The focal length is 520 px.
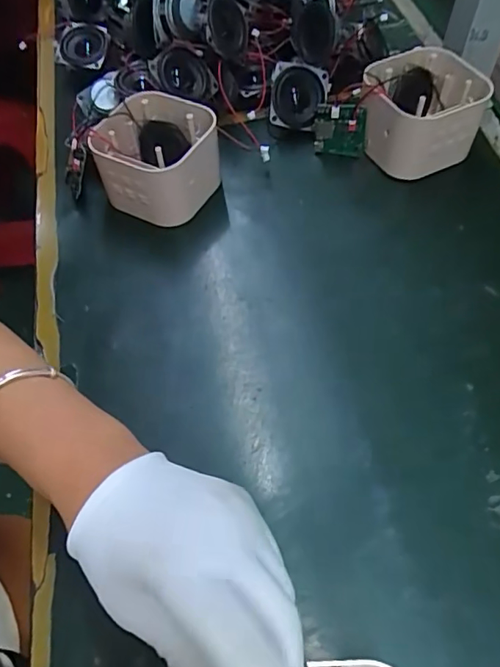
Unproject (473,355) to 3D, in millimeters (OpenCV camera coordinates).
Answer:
(157, 16, 365)

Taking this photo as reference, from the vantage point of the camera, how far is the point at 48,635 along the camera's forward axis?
0.916 feet

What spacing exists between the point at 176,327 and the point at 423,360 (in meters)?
0.18

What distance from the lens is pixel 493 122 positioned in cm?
50.1

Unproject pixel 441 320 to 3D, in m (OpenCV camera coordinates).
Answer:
(0.140, -0.009, 0.383)

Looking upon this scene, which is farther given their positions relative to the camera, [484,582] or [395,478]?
[395,478]

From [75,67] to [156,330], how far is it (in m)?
0.35

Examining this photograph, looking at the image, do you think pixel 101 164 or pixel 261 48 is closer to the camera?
pixel 101 164

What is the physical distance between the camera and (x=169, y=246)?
17.46 inches

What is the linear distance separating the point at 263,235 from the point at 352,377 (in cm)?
15.0

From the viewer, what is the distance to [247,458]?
332mm

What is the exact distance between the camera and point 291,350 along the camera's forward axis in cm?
37.7

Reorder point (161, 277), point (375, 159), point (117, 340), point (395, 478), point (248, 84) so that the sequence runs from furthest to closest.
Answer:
point (248, 84)
point (375, 159)
point (161, 277)
point (117, 340)
point (395, 478)

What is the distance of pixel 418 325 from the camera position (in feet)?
1.25

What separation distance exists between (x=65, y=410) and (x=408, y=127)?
13.35 inches

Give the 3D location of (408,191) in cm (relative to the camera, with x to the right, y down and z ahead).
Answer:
(13.9, -12.3, 46.5)

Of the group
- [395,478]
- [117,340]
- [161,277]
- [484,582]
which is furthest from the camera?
[161,277]

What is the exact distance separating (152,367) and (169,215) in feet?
0.46

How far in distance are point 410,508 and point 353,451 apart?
0.05 metres

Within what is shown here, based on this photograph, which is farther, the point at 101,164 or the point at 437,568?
the point at 101,164

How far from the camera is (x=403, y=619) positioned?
27.5 cm

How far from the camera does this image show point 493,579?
28.3cm

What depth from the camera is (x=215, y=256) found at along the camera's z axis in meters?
0.43
